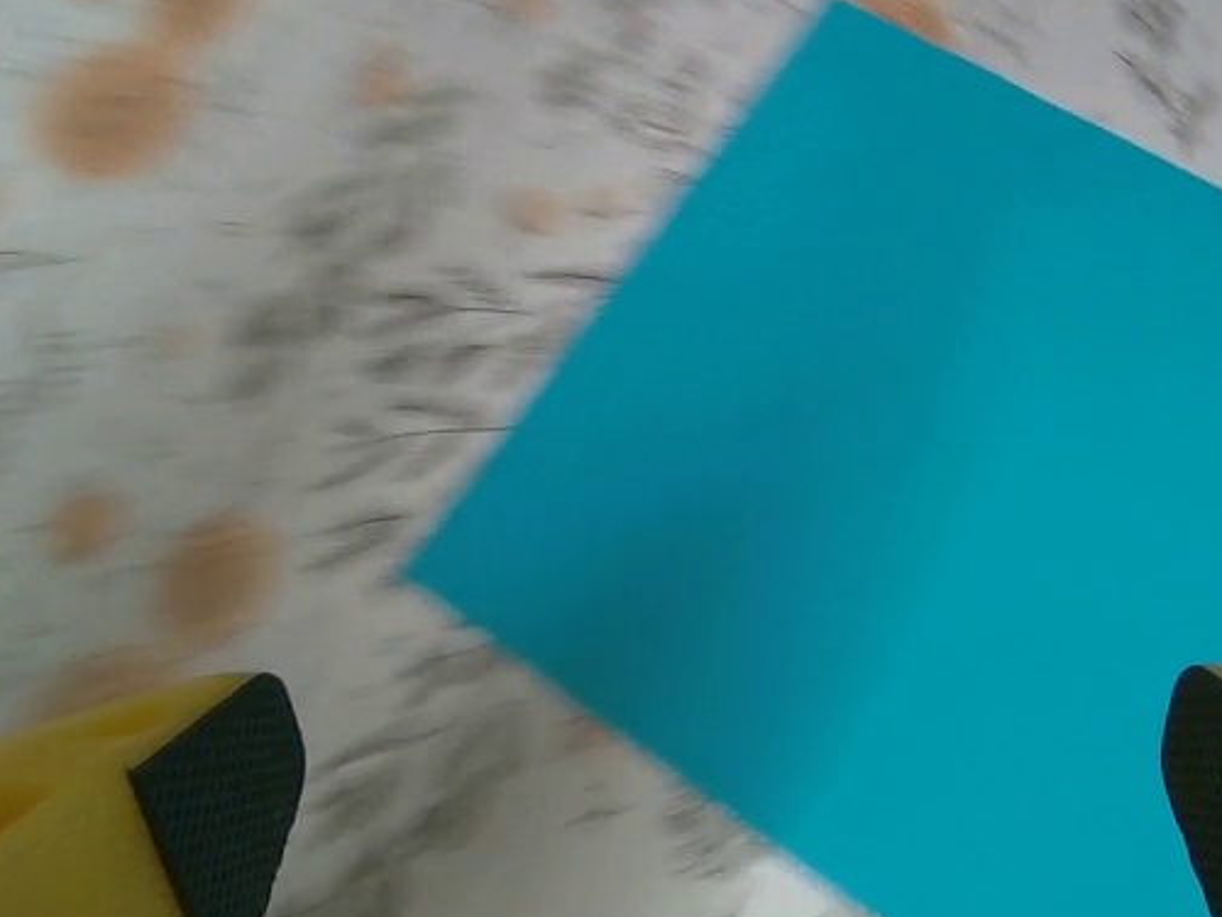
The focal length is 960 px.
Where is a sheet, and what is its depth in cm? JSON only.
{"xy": [971, 487], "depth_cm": 22.4}
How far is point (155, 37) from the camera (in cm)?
27.9
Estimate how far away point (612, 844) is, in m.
0.203
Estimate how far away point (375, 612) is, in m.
0.222
